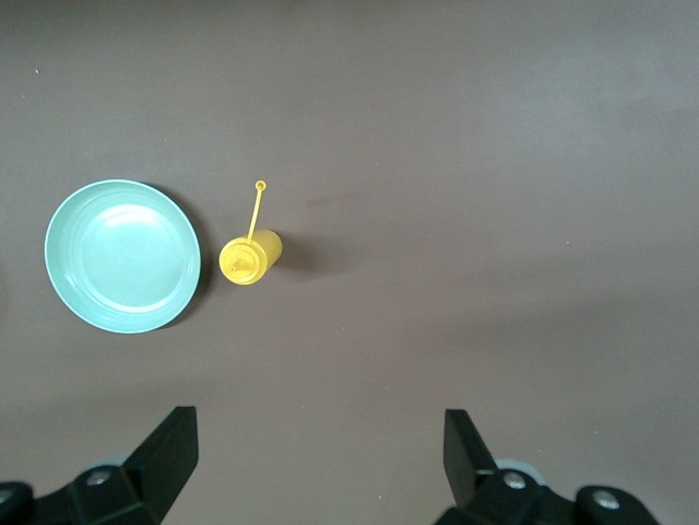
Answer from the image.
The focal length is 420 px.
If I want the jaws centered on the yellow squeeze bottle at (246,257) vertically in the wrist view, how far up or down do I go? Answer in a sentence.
In the gripper's frame, the yellow squeeze bottle at (246,257) sits relative to its pointing line, up or down, at 3.7 cm up.
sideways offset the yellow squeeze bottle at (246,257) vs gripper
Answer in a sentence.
The left/right displacement of the yellow squeeze bottle at (246,257) relative to the tool tip is 9.1 cm left.
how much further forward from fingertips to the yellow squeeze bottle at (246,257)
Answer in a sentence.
For the fingertips to be even with the yellow squeeze bottle at (246,257), the arm must advance 25.7 cm.
